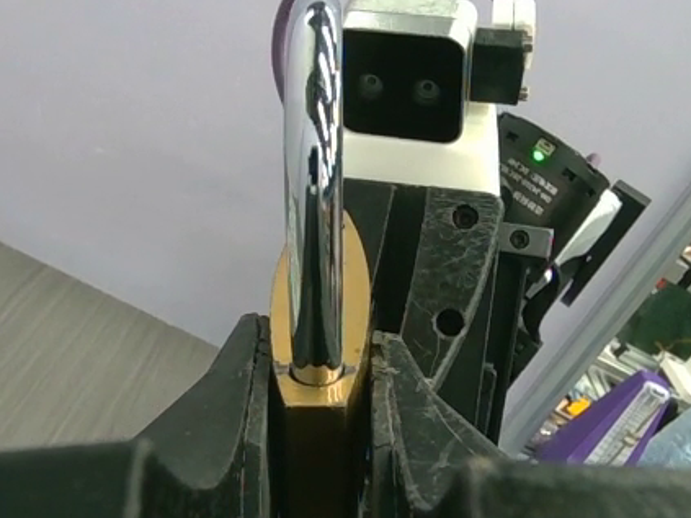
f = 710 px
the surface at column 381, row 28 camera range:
207 mm
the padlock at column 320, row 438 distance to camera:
103 mm
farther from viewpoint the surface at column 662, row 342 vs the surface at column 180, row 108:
the surface at column 662, row 342
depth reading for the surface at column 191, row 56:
730 mm
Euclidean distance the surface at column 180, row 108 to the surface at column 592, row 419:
604 mm
